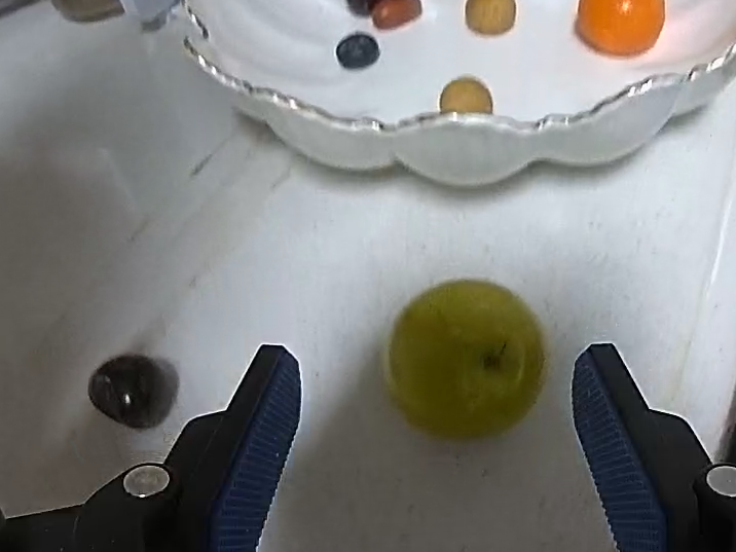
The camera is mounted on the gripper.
- true width of the green fruit at column 466, row 372 (cm): 4.5
- depth at the green fruit at column 466, row 372 (cm): 16.4
